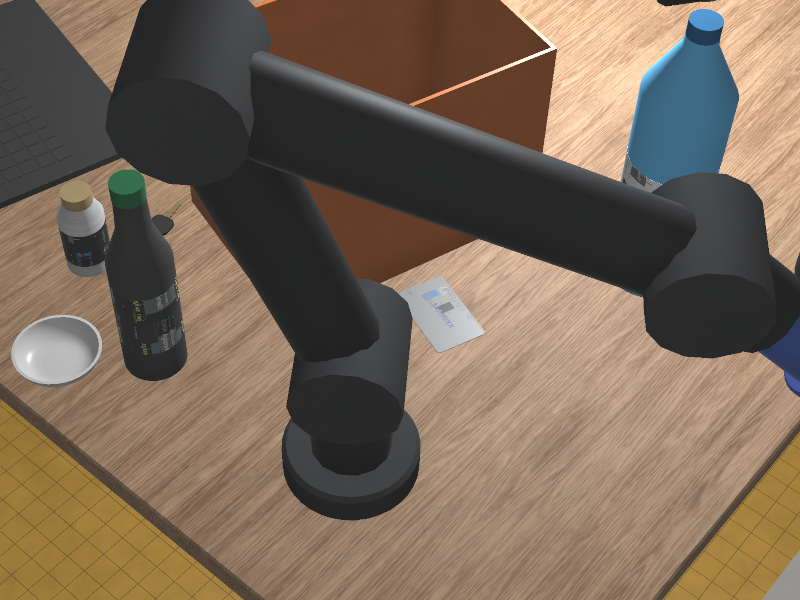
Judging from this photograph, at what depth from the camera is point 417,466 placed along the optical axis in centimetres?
122.1

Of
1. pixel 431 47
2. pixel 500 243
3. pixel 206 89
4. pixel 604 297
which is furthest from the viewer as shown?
pixel 431 47

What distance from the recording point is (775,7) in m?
1.707

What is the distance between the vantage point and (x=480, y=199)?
0.943m

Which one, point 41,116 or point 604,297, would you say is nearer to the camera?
point 604,297

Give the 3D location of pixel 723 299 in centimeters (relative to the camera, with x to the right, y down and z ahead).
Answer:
(22.7, 0.0, 97.4)

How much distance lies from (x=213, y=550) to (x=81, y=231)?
0.351 m

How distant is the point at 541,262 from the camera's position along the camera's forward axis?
4.649ft

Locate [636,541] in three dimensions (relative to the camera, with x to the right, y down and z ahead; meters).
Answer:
(0.205, 0.209, 1.204)

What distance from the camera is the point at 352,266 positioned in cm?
134.8

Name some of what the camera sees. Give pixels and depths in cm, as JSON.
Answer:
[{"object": "card", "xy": [441, 314], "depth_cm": 136.7}]

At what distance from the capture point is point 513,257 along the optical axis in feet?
4.660

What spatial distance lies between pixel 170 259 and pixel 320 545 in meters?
0.281

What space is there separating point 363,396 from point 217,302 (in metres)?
0.330

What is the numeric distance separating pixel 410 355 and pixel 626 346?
0.210 meters

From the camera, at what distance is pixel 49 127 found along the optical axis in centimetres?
151.2

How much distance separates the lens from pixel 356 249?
52.49 inches

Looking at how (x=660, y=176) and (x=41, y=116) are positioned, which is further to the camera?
(x=41, y=116)
